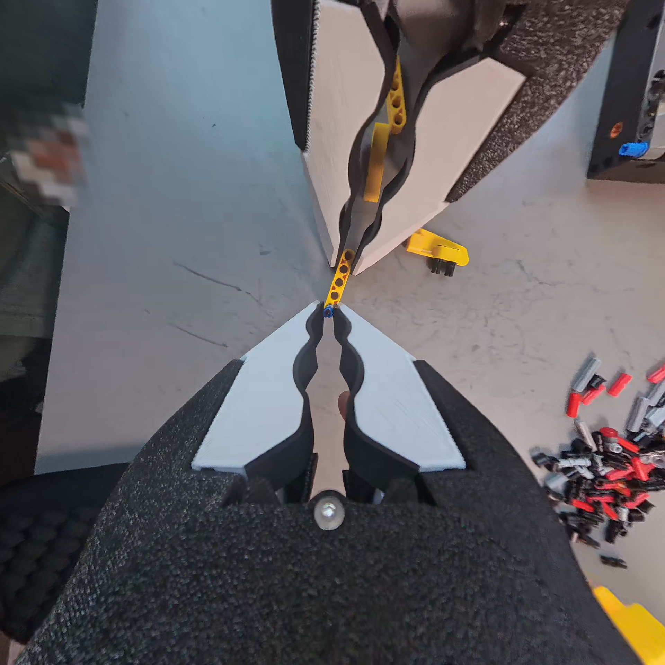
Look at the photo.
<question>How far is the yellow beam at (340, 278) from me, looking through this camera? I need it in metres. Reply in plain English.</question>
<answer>Relative to the camera, the yellow beam at (340, 278) sits at a depth of 0.163 m.</answer>
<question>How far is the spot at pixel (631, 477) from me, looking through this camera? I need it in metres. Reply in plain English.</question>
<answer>Relative to the camera, the spot at pixel (631, 477) sits at a depth of 0.190 m.</answer>
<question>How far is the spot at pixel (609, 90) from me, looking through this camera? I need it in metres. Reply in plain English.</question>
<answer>Relative to the camera, the spot at pixel (609, 90) sits at a depth of 0.148 m.</answer>
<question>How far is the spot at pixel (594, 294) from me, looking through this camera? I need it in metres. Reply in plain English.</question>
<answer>Relative to the camera, the spot at pixel (594, 294) sits at a depth of 0.172 m.</answer>
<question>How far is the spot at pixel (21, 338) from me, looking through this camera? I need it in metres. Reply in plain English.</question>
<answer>Relative to the camera, the spot at pixel (21, 338) sits at a depth of 0.172 m.</answer>
